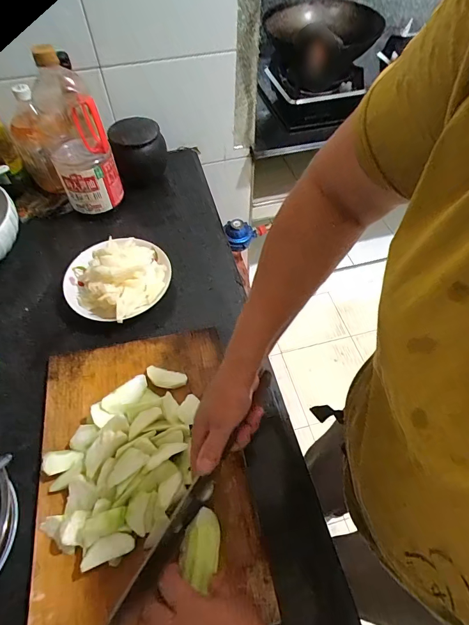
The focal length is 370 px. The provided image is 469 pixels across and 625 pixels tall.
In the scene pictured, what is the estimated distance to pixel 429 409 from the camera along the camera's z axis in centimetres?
20.5

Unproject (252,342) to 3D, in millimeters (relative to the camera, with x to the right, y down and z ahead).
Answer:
(19, 32, 383)

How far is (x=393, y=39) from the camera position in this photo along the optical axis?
117.2 centimetres

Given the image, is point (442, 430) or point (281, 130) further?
point (281, 130)

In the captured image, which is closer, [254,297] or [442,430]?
[442,430]

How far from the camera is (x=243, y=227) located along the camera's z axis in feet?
2.918

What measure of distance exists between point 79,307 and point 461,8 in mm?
580

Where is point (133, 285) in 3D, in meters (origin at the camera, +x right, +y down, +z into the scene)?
(-0.165, -0.043, 0.595)

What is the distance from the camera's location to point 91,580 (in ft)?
1.335

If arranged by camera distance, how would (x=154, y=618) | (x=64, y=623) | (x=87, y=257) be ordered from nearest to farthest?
(x=154, y=618) < (x=64, y=623) < (x=87, y=257)

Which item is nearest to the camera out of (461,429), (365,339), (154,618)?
(461,429)

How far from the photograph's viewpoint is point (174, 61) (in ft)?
2.343

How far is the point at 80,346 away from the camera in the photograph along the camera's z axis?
0.605 meters

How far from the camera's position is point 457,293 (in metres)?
0.193

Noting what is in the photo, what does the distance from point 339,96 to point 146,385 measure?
999 mm

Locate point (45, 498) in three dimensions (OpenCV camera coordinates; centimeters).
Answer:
(-23.4, 23.0, 45.1)

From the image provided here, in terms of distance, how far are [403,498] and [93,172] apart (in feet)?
2.242

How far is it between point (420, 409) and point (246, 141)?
86.0cm

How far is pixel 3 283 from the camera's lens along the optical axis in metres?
0.675

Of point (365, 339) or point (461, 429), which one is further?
point (365, 339)

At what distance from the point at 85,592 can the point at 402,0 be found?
1.660 m

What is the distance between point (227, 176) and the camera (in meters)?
0.982

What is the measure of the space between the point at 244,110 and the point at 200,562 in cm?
87.2
